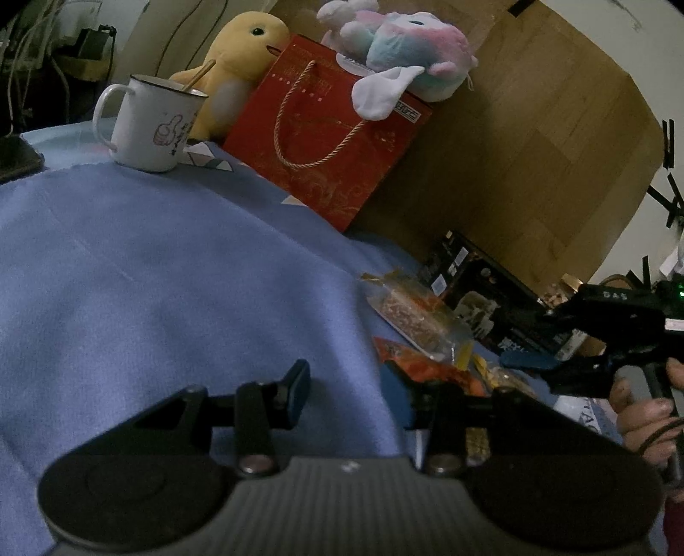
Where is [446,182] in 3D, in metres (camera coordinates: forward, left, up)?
(0.453, -0.148, 0.171)

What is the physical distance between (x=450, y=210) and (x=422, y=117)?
0.18 m

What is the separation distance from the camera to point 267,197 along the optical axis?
325 mm

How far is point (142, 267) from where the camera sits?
15.2 centimetres

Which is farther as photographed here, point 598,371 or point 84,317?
point 598,371

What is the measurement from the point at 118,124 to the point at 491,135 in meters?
0.48

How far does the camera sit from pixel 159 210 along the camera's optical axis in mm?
201

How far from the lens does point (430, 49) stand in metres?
0.27

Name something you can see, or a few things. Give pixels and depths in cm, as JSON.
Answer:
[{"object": "white mug", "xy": [149, 123], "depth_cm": 20.8}, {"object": "yellow duck plush", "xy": [239, 63], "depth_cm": 30.8}, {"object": "pastel plush", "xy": [410, 63], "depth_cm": 27.9}, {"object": "blue cloth", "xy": [149, 273], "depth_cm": 15.2}, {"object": "red gift bag", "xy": [333, 145], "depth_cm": 34.1}, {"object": "orange packet", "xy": [427, 368], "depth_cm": 20.8}]

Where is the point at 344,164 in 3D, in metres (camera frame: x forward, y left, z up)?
(0.349, 0.006, 0.149)

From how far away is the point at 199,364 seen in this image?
0.13 metres

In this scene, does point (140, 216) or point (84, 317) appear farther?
point (140, 216)

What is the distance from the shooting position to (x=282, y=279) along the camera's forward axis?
0.22m

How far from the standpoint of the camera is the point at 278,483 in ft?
0.17

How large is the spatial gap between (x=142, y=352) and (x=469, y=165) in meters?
0.48

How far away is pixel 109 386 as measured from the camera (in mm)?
95

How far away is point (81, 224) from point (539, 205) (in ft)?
1.86

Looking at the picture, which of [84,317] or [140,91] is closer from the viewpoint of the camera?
[84,317]
